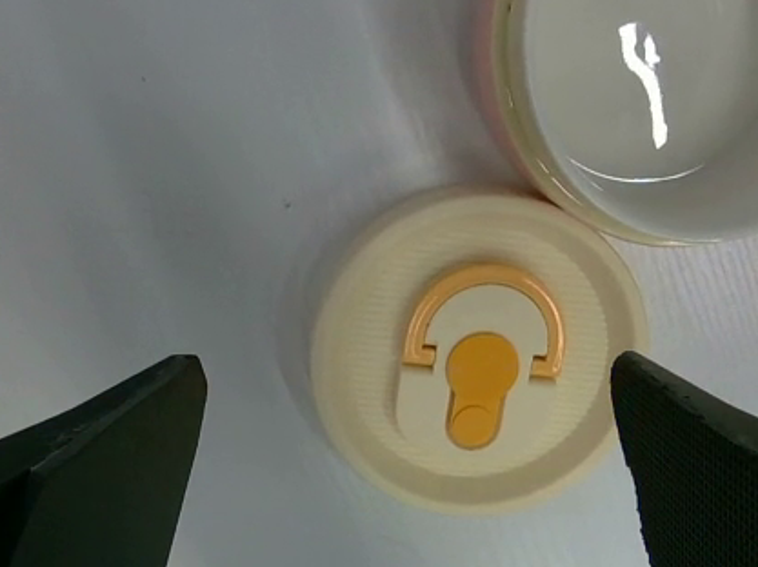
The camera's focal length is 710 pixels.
Toward the bowl at (708, 8), the lid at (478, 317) must move in the image in this vertical direction: up.
The bowl at (708, 8) is placed, relative to the lid, to the right in this shot.
